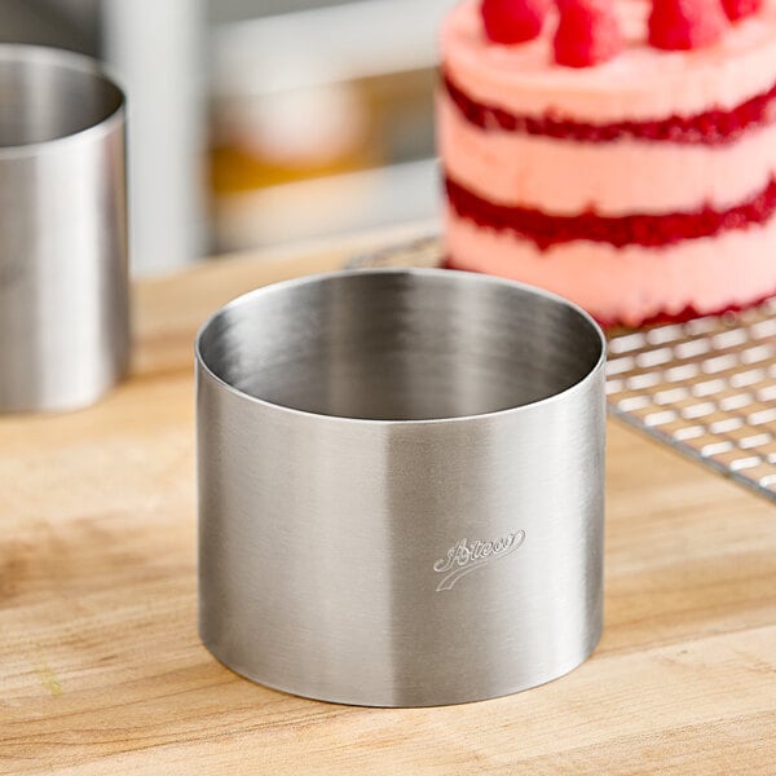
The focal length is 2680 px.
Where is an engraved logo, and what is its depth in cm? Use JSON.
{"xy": [474, 556], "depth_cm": 45.7}
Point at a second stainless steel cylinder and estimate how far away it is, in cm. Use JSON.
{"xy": [398, 488], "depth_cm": 45.0}
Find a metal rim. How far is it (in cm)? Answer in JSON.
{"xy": [408, 272], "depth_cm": 51.0}
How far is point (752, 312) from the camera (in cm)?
63.4
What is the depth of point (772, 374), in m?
0.593
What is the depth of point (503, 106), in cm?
60.9
